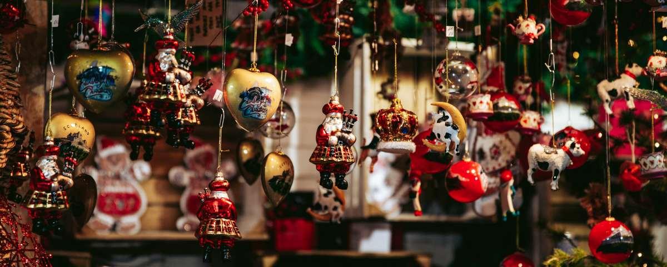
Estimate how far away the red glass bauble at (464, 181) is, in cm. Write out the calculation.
Edges: (466, 158), (466, 203)
True size ≈ 17.7 cm
Size in the image = 203 - 158 = 45 px
Focal length ≈ 900 px
Distance from the camera = focal length × true size / size in the image = 900 × 17.7 / 45 = 354.0 cm
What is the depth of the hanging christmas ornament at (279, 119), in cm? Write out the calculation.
Edges: (290, 104), (264, 136)
True size ≈ 17.1 cm
Size in the image = √((290 - 264)² + (136 - 104)²) = 41 px
Distance from the camera = focal length × true size / size in the image = 900 × 17.1 / 41 = 375.4 cm
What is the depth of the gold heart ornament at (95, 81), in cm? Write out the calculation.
Edges: (101, 41), (101, 112)
True size ≈ 22.7 cm
Size in the image = 112 - 41 = 71 px
Distance from the camera = focal length × true size / size in the image = 900 × 22.7 / 71 = 287.7 cm
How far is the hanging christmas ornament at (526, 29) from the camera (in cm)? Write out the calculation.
Edges: (518, 16), (537, 39)
True size ≈ 11.4 cm
Size in the image = √((537 - 518)² + (39 - 16)²) = 30 px
Distance from the camera = focal length × true size / size in the image = 900 × 11.4 / 30 = 342.0 cm
